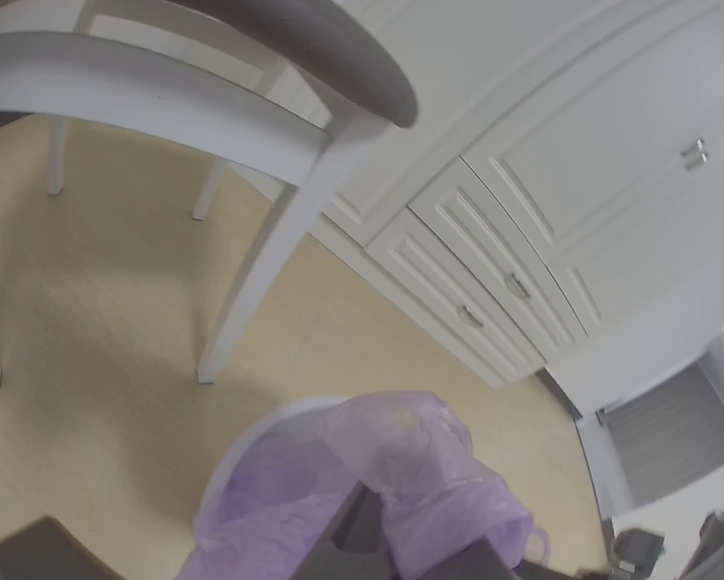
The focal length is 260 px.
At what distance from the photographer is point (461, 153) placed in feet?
1.84

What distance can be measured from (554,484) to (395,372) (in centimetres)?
110.0

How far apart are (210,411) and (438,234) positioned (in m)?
0.64

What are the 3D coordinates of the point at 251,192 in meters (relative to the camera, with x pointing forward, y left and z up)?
(0.728, 0.328, 0.288)

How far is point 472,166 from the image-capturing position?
0.57 metres

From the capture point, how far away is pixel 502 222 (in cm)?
61.2

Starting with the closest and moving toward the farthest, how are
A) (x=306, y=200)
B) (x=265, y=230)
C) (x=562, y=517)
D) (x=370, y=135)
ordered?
(x=370, y=135) → (x=306, y=200) → (x=265, y=230) → (x=562, y=517)

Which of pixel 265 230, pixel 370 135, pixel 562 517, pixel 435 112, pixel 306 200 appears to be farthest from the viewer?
pixel 562 517

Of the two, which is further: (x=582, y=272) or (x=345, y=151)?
(x=582, y=272)

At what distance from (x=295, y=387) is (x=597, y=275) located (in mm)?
887

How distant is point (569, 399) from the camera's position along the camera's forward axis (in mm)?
1592

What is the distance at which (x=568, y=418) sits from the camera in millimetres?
1617

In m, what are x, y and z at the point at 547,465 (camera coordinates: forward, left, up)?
(0.876, -0.884, -0.842)

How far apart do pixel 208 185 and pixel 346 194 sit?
0.34 meters

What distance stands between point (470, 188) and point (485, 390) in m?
0.77

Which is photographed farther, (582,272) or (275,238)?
(582,272)

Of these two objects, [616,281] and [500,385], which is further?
[500,385]

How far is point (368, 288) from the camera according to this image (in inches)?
32.07

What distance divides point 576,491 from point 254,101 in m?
1.99

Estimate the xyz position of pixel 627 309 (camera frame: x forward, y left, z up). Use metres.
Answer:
(0.611, -0.910, -0.040)

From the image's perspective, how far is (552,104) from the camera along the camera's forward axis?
43.4cm

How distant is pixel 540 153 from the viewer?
1.653ft

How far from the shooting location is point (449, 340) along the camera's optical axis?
87.7 cm
